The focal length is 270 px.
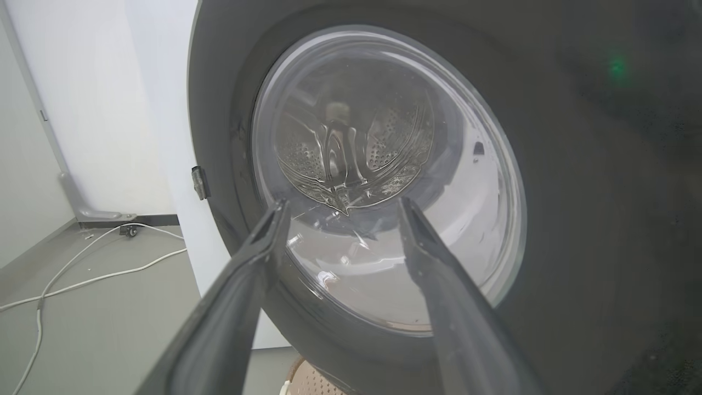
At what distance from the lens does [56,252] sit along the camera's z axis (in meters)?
0.924

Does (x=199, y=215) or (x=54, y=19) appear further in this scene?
(x=54, y=19)

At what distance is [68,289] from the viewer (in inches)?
30.81

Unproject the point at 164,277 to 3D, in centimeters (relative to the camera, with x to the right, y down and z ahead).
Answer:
(-58.0, 27.5, 83.7)

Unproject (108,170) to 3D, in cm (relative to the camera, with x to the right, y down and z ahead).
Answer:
(-87.9, -7.5, 96.3)

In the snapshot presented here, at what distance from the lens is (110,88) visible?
84.6cm

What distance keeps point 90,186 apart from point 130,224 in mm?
198

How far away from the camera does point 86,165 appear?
94.7 cm

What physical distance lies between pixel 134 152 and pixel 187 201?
0.744 meters

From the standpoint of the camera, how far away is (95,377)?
1.825ft

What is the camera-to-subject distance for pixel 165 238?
3.333ft

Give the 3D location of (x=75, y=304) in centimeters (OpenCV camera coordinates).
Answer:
(-78.0, 32.7, 73.2)

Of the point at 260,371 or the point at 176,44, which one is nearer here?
the point at 176,44

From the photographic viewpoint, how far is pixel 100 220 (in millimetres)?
1009

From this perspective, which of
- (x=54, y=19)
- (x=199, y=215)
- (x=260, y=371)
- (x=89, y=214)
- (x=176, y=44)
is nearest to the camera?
(x=176, y=44)

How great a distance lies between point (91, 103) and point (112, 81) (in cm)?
11.3

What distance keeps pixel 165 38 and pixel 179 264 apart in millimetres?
794

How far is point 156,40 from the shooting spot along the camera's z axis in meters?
0.329

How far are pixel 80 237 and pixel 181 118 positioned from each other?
1.067 meters

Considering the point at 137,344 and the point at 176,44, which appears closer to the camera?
the point at 176,44

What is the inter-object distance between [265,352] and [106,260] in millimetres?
715

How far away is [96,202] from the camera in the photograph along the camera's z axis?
1.010 m

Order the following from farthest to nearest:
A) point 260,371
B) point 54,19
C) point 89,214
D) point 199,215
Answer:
point 89,214 > point 54,19 > point 260,371 > point 199,215
